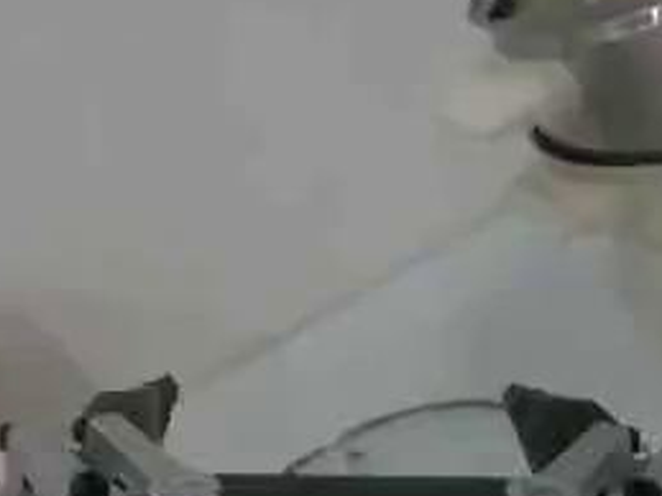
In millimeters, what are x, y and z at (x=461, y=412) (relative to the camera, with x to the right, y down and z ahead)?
(81, 102, 542)

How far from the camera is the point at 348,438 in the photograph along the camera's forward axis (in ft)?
1.923

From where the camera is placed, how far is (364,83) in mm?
704

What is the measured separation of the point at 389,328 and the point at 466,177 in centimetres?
15.2

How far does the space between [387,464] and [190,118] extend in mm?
334

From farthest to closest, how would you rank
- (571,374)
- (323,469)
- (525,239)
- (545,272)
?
(525,239) → (545,272) → (323,469) → (571,374)

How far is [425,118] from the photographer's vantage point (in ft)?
2.355

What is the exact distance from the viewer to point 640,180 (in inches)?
14.04

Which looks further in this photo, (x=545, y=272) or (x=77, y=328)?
(x=77, y=328)

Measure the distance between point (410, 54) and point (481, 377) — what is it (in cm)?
28.2

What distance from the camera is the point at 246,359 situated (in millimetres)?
783

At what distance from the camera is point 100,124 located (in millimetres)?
707

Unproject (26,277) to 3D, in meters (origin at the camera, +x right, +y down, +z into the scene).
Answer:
(-0.272, 0.025, 0.751)

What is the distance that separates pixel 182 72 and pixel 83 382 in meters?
0.304

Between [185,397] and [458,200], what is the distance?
30.9cm

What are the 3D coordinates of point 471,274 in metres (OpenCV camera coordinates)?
(0.113, 0.020, 0.690)

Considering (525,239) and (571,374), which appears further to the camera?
(525,239)

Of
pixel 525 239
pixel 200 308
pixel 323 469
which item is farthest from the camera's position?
pixel 200 308

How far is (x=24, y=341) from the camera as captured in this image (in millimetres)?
770

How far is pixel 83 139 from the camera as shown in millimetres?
711

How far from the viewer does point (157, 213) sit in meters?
0.735

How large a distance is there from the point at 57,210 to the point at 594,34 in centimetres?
53.2
